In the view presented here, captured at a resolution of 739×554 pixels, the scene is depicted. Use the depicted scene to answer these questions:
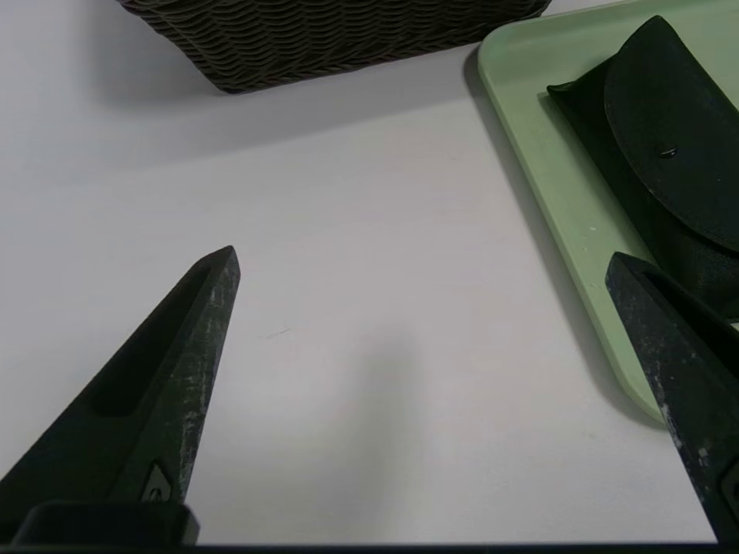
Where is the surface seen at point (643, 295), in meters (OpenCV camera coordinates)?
(0.057, 0.004, 0.101)

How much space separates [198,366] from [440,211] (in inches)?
7.92

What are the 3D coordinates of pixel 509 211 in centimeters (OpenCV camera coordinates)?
(7.7, -3.6, 27.1)

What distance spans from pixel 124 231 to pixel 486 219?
0.671ft

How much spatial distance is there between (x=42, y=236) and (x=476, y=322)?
24.9cm

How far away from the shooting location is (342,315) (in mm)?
250

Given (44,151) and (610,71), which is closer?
(610,71)

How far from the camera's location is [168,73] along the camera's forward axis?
347 millimetres

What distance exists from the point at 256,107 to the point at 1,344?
19.8 centimetres

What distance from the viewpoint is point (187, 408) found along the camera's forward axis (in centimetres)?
8.8

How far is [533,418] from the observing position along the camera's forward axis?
219 millimetres

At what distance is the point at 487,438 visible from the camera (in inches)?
8.51

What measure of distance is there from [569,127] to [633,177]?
0.06m

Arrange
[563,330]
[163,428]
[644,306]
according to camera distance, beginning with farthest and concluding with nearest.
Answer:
[563,330]
[644,306]
[163,428]

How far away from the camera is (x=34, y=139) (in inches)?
12.89

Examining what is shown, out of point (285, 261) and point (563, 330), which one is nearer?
point (563, 330)

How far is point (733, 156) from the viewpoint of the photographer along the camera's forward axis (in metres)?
0.23

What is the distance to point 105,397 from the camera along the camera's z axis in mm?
78

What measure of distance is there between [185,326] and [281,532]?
0.15 m

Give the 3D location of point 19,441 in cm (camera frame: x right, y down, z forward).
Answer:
(-16.4, 7.7, 23.3)

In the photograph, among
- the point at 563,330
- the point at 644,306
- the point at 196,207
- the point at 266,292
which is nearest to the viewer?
the point at 644,306

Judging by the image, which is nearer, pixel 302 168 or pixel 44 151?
pixel 302 168

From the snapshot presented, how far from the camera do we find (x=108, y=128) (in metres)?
0.33
